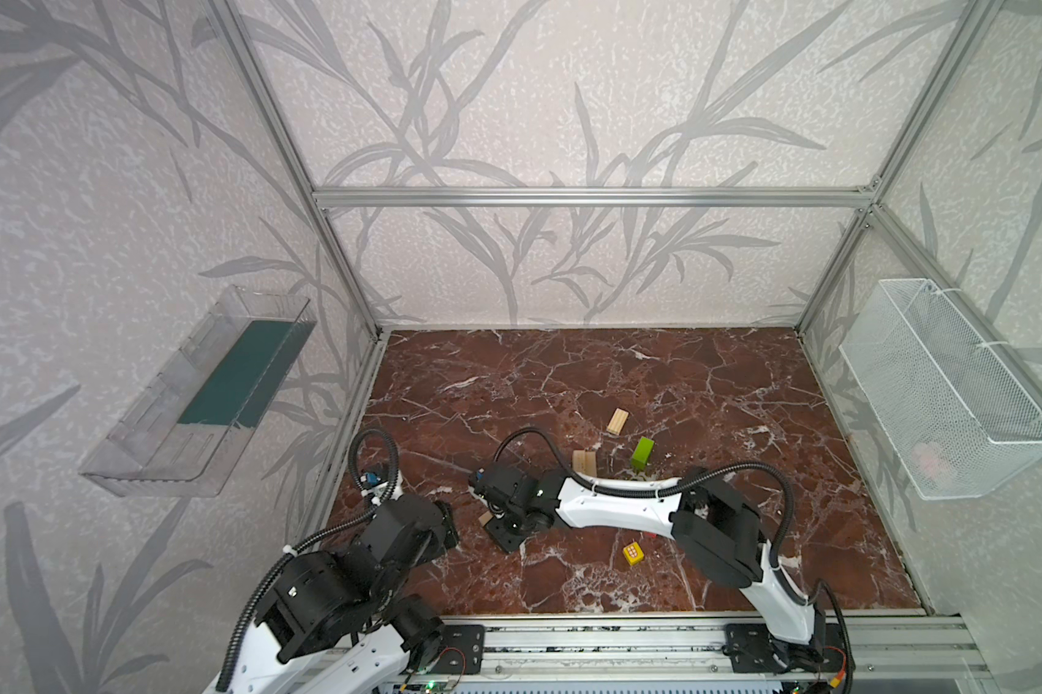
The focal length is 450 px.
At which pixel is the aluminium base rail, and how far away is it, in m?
(668, 646), 0.768 m
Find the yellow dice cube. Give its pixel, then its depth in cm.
(632, 552), 84.1 cm
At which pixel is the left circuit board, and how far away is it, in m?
(430, 686), 0.722 m
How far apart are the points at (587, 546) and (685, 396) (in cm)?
43.4
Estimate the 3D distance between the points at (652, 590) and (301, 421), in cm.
79.6
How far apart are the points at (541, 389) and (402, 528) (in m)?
0.657
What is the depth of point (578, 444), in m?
1.014
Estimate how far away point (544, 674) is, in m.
0.737
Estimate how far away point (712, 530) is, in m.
0.507
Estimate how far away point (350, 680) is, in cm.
57.9
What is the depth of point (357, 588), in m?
0.442
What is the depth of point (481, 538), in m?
0.875
